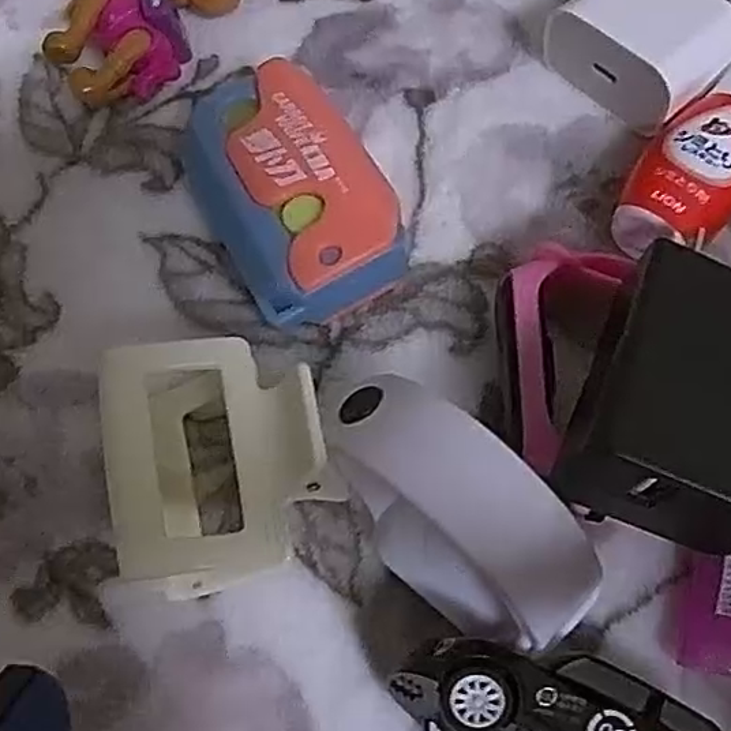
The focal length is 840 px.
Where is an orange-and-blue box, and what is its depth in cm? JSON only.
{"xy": [303, 213], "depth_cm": 19.0}
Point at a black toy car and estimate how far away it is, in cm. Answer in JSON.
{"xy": [569, 724], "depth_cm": 14.4}
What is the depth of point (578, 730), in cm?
14.3
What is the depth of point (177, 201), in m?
0.214
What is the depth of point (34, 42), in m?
0.236
